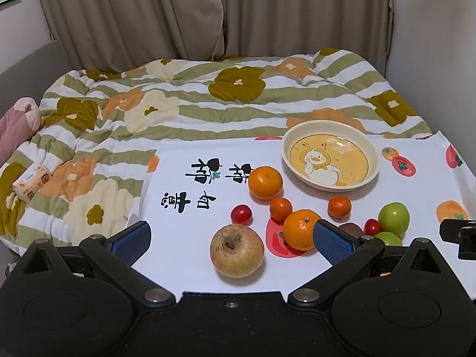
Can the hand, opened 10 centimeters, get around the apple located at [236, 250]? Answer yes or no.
yes
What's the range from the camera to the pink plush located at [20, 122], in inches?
30.4
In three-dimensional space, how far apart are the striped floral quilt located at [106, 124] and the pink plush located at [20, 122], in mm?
412
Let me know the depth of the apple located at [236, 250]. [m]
0.304
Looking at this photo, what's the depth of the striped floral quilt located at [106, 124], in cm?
99.6
